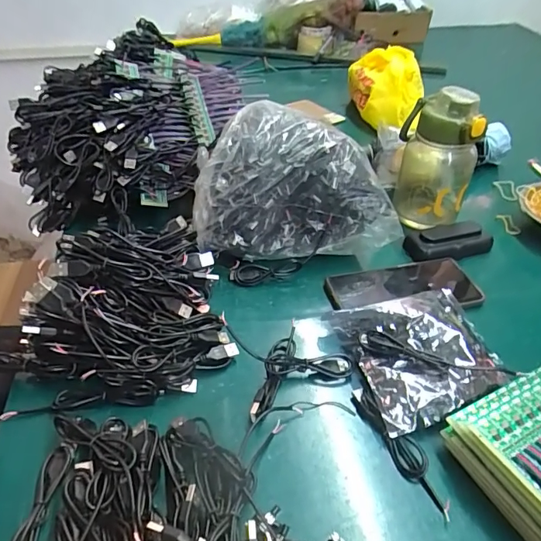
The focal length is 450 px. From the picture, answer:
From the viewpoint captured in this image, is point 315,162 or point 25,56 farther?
point 25,56

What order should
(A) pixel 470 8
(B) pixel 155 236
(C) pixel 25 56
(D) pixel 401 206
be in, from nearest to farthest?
(B) pixel 155 236 < (D) pixel 401 206 < (C) pixel 25 56 < (A) pixel 470 8

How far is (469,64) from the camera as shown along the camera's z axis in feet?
4.29

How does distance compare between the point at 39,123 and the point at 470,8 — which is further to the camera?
the point at 470,8

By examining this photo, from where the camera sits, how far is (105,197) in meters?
0.55

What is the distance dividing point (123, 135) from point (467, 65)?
1.15 m

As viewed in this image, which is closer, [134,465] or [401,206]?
[134,465]

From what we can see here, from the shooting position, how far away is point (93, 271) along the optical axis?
400mm

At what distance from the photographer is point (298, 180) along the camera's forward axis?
0.50 meters

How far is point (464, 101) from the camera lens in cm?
50.5

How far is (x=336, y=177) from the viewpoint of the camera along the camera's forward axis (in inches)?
19.58

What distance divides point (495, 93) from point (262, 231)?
1.25 m

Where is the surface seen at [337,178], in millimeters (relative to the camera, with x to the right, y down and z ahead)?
(74, -101, 498)

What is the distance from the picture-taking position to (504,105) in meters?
1.46

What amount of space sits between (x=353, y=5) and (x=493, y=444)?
3.476ft

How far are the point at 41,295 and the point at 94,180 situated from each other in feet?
0.74

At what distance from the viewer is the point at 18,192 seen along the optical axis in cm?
144.3

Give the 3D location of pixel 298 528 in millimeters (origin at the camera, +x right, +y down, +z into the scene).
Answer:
(20, 181, 318)

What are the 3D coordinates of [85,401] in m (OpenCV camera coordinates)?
(-0.153, 0.109, 0.376)

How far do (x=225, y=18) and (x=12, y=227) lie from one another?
3.277 ft

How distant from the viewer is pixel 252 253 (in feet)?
1.73

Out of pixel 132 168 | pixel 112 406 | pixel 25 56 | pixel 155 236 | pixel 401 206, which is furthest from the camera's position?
pixel 25 56

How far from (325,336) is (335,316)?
0.02 metres
